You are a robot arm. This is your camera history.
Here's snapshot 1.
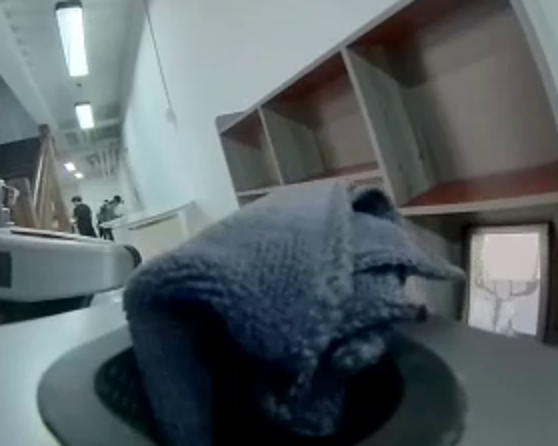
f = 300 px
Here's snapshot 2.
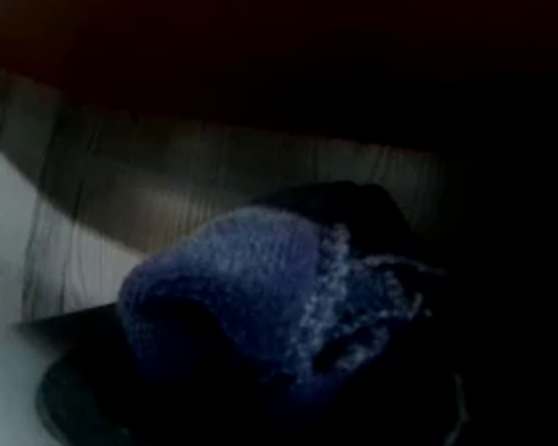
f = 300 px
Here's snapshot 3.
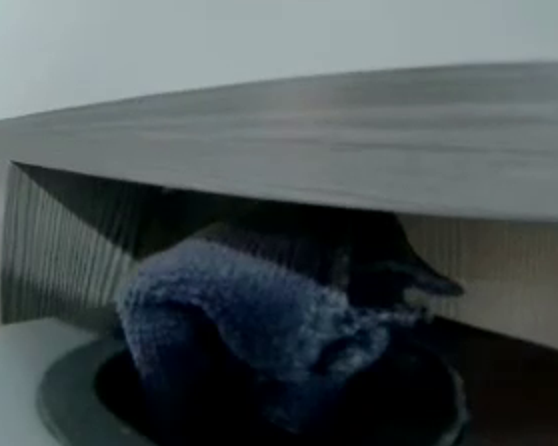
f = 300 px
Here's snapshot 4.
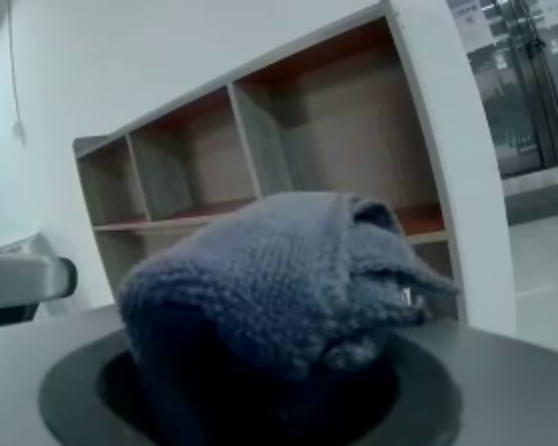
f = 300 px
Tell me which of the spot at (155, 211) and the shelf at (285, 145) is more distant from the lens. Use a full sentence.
Of the pair the spot at (155, 211) and the shelf at (285, 145), the one farther out is the spot at (155, 211).
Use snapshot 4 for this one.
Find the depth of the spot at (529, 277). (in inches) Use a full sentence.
Relative to the camera, the spot at (529, 277) sits at a depth of 65.8 inches.
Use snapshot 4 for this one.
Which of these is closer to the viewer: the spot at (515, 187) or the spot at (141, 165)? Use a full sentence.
Depth-wise, of the spot at (515, 187) and the spot at (141, 165), the nearer is the spot at (141, 165).
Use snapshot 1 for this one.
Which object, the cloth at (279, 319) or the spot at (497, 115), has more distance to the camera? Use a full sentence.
Between the spot at (497, 115) and the cloth at (279, 319), the one that lies farther from the camera is the spot at (497, 115).
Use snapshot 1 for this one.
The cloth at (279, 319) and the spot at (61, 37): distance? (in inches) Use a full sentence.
The distance separating the cloth at (279, 319) and the spot at (61, 37) is roughly 106.1 inches.
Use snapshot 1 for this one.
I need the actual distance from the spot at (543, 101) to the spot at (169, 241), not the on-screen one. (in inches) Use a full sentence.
The estimated distance from the spot at (169, 241) to the spot at (543, 101) is 68.8 inches.
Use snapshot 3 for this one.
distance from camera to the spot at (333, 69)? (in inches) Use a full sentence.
As far as I can tell, the spot at (333, 69) is 6.2 inches from the camera.
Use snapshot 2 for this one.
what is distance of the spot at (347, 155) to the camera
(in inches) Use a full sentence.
Seen from the camera, the spot at (347, 155) lies at a depth of 5.4 inches.
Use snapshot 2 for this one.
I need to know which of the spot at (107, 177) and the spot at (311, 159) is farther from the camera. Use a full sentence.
Comparing how far the spot at (107, 177) and the spot at (311, 159) are from the camera, the farther is the spot at (107, 177).
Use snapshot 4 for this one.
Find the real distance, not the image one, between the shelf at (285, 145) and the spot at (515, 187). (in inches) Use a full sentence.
Measured point to point, the shelf at (285, 145) and the spot at (515, 187) are 108.0 inches apart.
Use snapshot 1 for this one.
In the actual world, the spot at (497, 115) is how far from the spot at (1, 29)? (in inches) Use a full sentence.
The spot at (497, 115) and the spot at (1, 29) are 114.6 inches apart.
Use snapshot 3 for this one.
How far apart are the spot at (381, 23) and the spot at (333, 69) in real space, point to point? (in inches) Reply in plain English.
Straight-line distance, the spot at (381, 23) to the spot at (333, 69): 1.6 inches.
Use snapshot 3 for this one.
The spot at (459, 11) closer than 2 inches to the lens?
no
